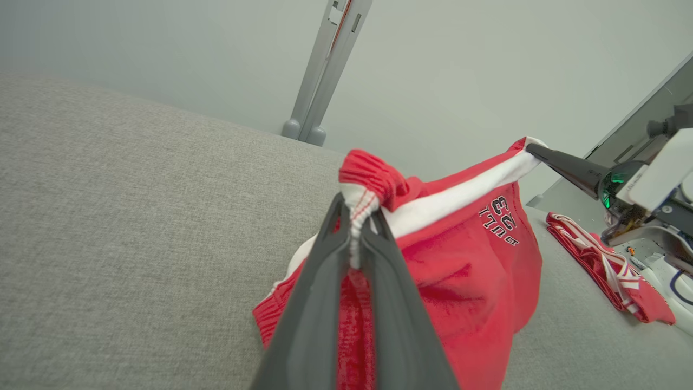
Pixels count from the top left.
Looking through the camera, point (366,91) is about 24 inches away.
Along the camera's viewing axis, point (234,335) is 5 inches out.
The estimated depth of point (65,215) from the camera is 6 inches.
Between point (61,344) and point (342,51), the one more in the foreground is point (61,344).
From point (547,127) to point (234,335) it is 38 inches.
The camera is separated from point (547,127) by 31 inches.
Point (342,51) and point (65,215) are 21 inches apart.
